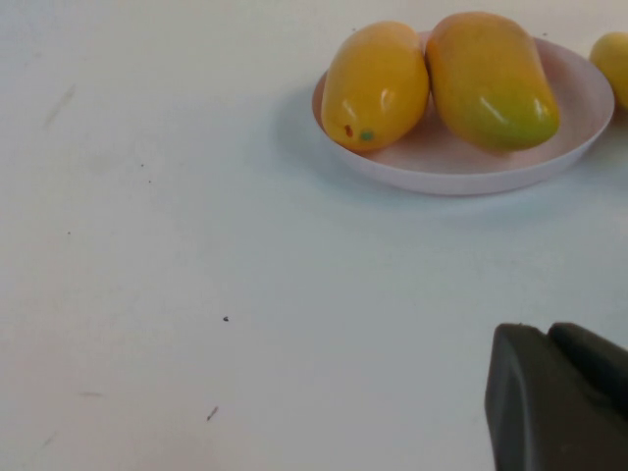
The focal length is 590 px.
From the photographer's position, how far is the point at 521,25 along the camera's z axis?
1.624 feet

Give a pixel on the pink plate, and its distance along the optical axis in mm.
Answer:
[579, 109], 377 mm

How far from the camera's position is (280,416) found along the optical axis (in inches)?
9.50

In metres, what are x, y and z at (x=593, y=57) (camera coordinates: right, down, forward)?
(0.183, -0.124, 0.390)

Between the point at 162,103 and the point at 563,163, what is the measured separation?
0.938 feet

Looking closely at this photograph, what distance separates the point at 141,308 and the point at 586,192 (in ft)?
0.799

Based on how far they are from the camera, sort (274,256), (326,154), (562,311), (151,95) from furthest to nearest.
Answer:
(151,95), (326,154), (274,256), (562,311)

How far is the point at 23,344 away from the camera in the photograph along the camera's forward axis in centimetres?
28.3

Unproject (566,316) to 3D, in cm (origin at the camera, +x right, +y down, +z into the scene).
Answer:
(11.3, 3.0, 26.6)

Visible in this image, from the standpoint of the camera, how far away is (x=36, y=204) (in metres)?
0.368

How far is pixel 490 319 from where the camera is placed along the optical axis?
0.269 m

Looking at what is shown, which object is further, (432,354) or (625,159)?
(625,159)

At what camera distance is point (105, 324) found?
28.8cm

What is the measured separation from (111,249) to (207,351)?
98mm

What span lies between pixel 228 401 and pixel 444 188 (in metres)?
0.163

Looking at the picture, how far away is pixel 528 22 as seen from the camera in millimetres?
497

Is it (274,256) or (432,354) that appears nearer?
(432,354)

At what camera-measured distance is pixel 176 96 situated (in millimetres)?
458
